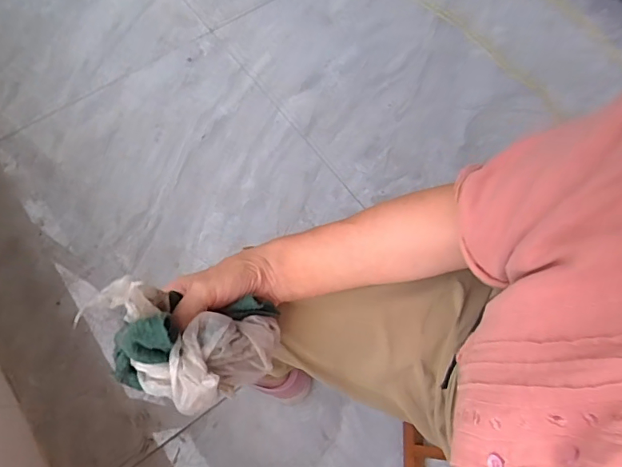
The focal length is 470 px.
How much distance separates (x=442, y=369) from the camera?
49.5cm

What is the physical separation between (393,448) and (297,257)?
0.618m

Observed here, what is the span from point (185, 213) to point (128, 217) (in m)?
0.133

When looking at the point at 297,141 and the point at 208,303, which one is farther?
the point at 297,141

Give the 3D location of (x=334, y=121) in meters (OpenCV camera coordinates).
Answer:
(0.059, -0.281, 1.171)

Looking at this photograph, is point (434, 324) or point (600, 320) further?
point (434, 324)

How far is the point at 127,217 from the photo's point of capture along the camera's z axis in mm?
1065

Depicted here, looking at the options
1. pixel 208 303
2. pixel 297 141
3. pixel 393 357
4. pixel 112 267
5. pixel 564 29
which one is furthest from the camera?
pixel 564 29

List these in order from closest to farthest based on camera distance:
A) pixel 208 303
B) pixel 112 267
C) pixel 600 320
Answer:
pixel 600 320 < pixel 208 303 < pixel 112 267

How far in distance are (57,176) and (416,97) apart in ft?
2.924

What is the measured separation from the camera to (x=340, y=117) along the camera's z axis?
1.174 metres

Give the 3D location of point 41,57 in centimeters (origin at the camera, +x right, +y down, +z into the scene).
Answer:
(-71.1, -46.4, 123.5)

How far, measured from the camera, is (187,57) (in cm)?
122.6

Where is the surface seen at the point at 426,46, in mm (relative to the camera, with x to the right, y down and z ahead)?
(297, -481, 1207)

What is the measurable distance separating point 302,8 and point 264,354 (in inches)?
44.87

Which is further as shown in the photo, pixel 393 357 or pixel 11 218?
pixel 11 218

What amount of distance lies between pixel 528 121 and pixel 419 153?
0.913ft

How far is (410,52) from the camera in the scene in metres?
1.210

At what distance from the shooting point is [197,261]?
101.6 centimetres

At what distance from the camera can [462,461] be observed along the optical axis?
13.50 inches

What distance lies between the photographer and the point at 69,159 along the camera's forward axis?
3.683ft

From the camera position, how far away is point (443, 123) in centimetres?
115.8

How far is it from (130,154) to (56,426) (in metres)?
0.613
